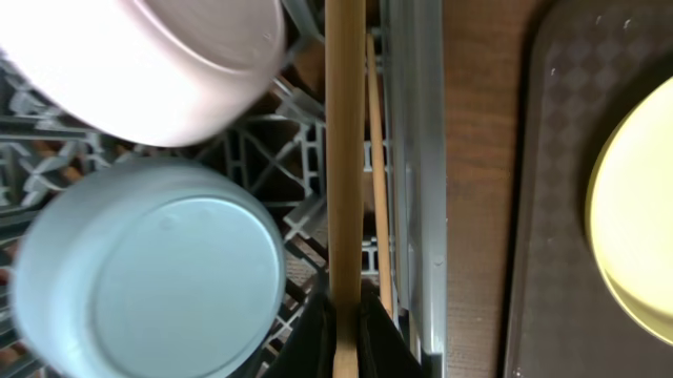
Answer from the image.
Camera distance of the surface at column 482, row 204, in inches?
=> Maybe 9.0 inches.
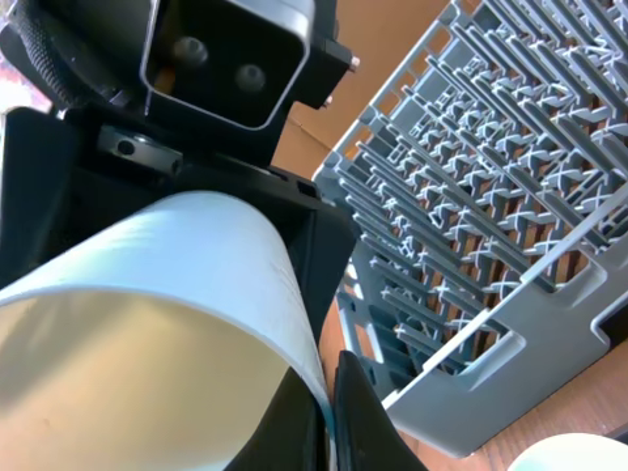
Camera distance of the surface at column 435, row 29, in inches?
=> Maybe 25.0 inches.
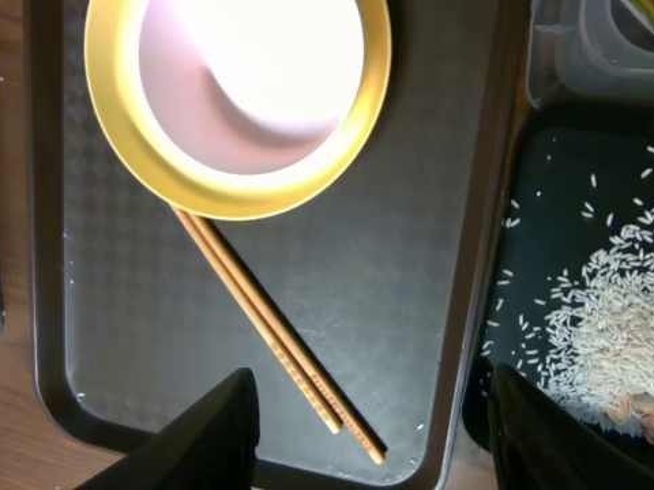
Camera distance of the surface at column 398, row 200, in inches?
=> Maybe 10.3 inches.
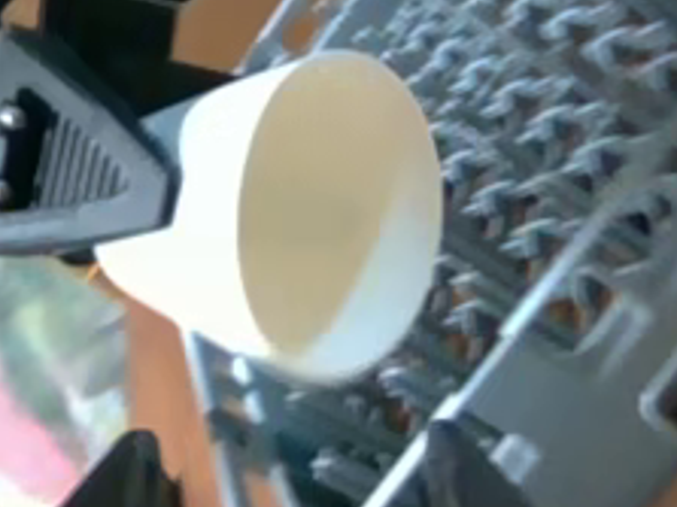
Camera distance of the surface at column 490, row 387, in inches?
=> Maybe 15.2 inches.
